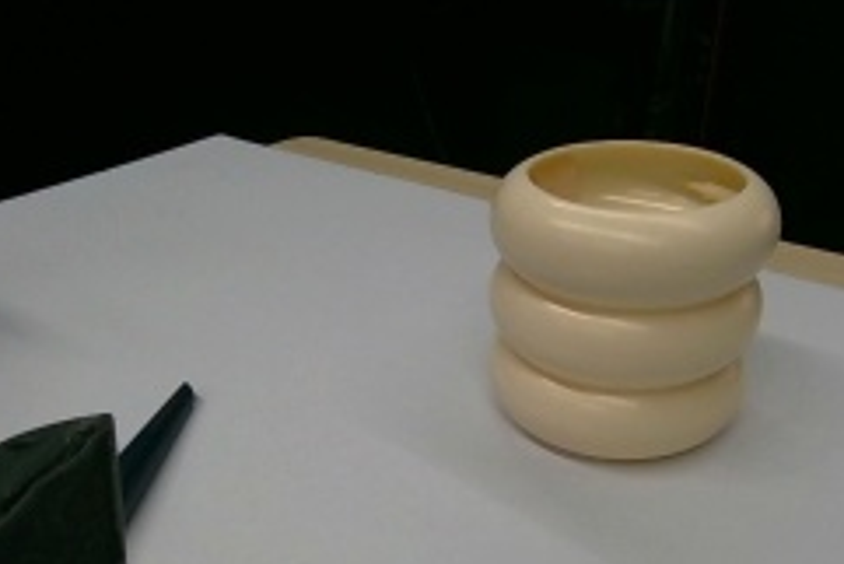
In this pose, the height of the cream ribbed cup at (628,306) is 98 mm.
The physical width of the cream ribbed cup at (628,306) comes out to 95 mm.
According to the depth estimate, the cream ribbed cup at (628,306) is 251 mm from the camera.
